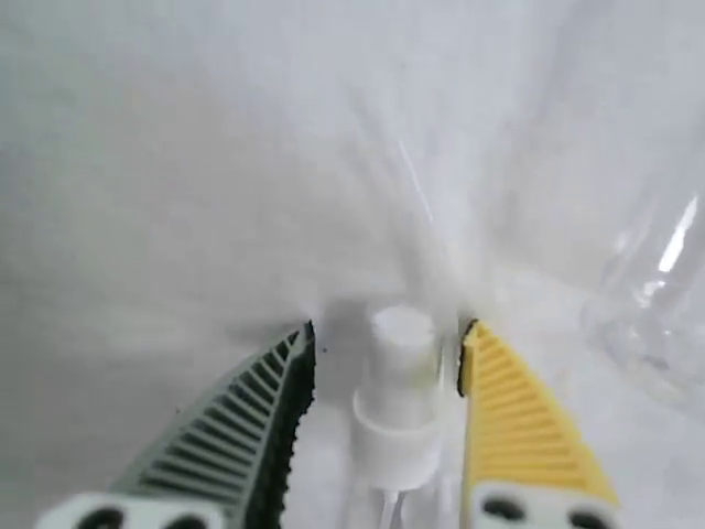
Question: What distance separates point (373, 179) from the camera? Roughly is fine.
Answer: 11 centimeters

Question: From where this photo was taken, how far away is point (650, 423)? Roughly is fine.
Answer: 14 centimeters

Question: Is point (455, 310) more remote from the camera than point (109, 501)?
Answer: Yes

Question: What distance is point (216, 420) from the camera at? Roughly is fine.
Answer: 9 centimeters

